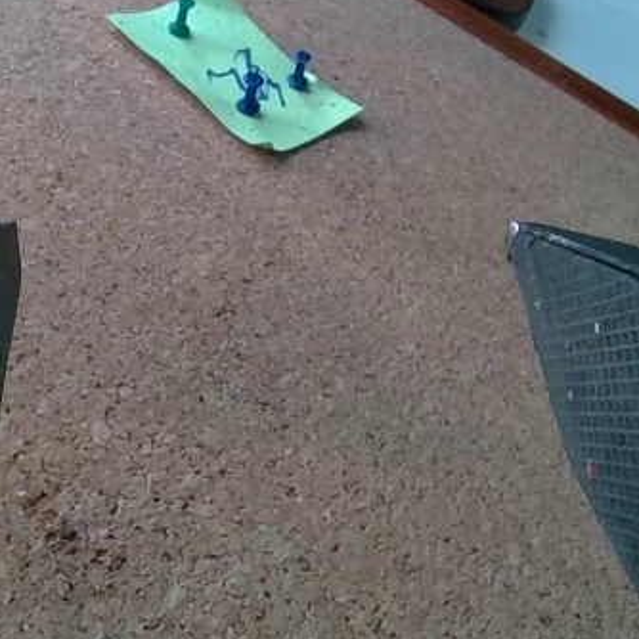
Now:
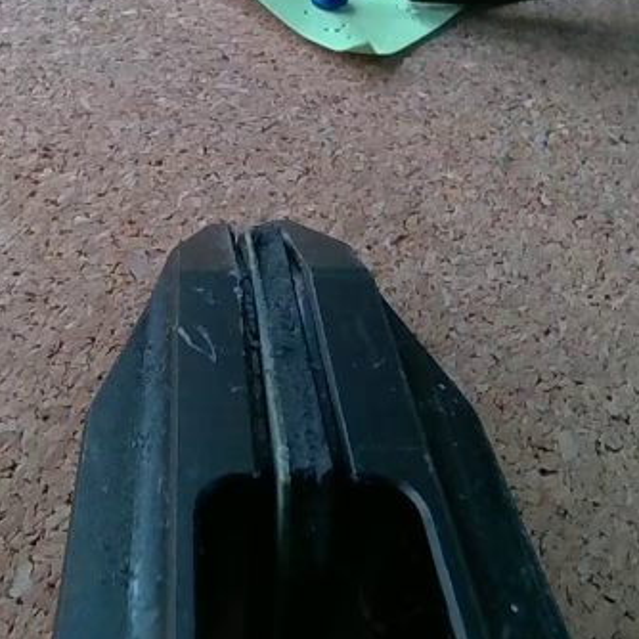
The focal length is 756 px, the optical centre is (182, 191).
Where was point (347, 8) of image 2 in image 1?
[259, 115]
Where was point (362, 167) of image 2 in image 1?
[253, 218]
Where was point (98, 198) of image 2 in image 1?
[90, 210]
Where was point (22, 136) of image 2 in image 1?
[43, 164]
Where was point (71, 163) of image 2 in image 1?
[74, 186]
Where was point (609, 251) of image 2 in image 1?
[387, 290]
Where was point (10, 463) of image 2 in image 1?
[35, 350]
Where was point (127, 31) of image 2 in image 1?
[113, 105]
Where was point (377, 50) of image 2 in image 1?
[275, 147]
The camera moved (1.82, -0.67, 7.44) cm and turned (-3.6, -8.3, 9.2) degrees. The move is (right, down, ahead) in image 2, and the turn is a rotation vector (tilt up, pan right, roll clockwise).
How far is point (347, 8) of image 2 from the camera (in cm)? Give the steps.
Match in image 1: (259, 115)
Lens distortion: small
Corrected for the turn = (259, 115) rotated by (3.6, 8.3, -9.2) degrees = (355, 44)
Shift in y = 44 - 8 = 36 px
Pixels from centre = 44 - 191 = -147 px
Depth = (focal length × move down - pixels from centre × move ahead) / shift = (756 × (-0.67) - (-147) × 7.44) / 36 = (-506.52 - (-1093.68)) / 36 = 587.16 / 36 = 16.3 cm
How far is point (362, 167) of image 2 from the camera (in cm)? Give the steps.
Match in image 1: (253, 218)
Lens distortion: small
Corrected for the turn = (253, 218) rotated by (3.6, 8.3, -9.2) degrees = (365, 150)
Shift in y = 150 - 167 = -17 px
Pixels from centre = 150 - 191 = -41 px
Depth = (focal length × move down - pixels from centre × move ahead) / shift = (756 × (-0.67) - (-41) × 7.44) / (-17) = (-506.52 - (-305.04)) / (-17) = -201.48 / (-17) = 11.9 cm
